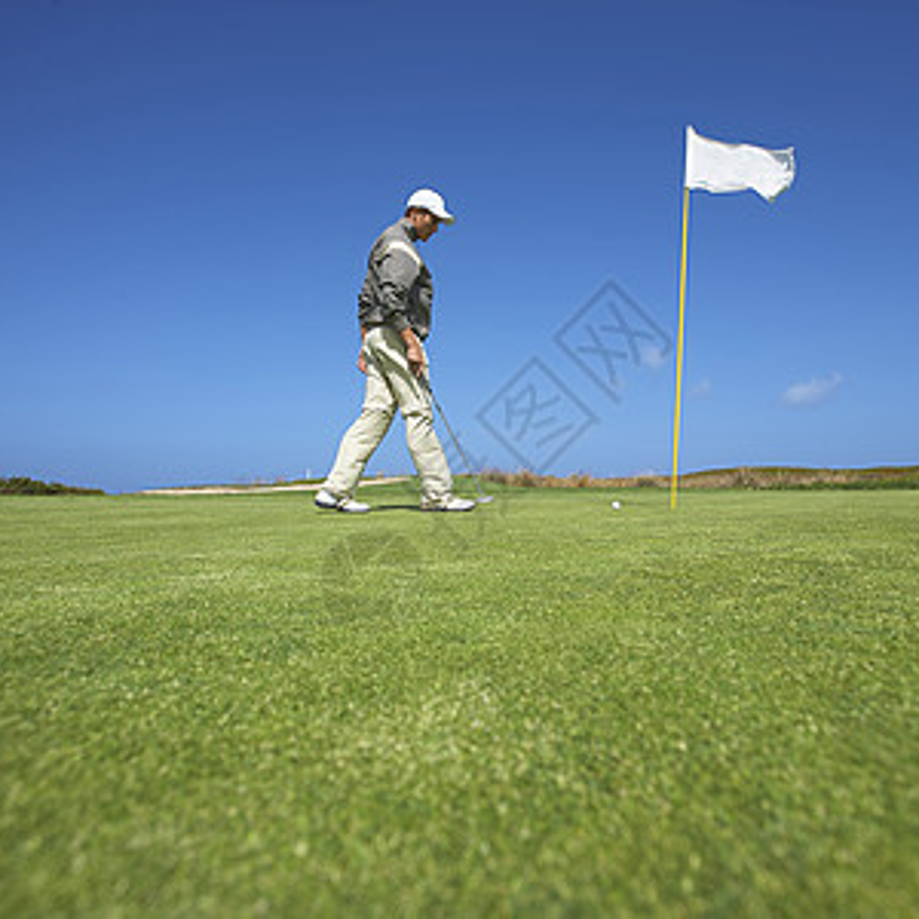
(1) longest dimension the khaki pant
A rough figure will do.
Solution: Approximately 94 cm.
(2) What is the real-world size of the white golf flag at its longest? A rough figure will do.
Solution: Approximately 65 cm.
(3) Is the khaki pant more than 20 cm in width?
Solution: Yes.
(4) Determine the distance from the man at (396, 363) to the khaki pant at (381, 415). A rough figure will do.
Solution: Approximately 29 cm.
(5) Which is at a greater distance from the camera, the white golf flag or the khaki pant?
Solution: The white golf flag.
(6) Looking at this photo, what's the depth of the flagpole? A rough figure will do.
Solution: Approximately 431 cm.
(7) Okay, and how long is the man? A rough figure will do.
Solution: Approximately 167 cm.
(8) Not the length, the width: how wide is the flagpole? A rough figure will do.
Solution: Approximately 2 cm.
